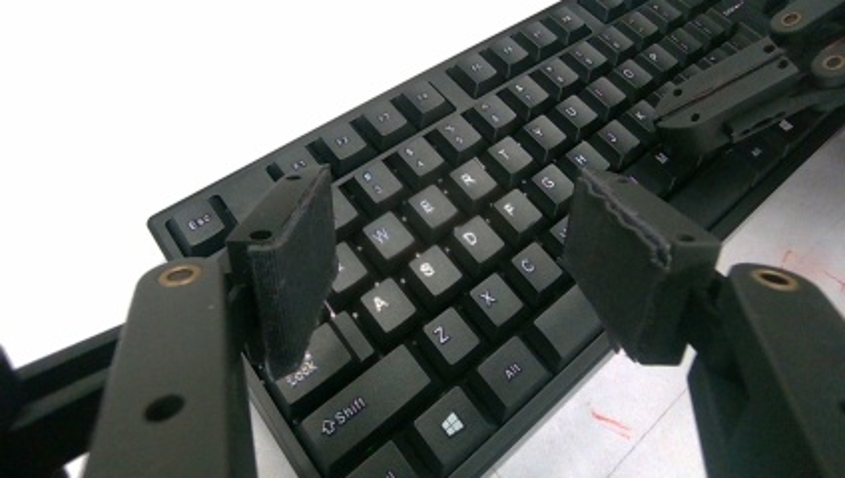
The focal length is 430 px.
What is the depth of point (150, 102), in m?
0.19
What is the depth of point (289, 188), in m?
0.10
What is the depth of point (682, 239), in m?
0.07
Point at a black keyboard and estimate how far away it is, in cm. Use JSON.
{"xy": [459, 339], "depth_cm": 13.1}
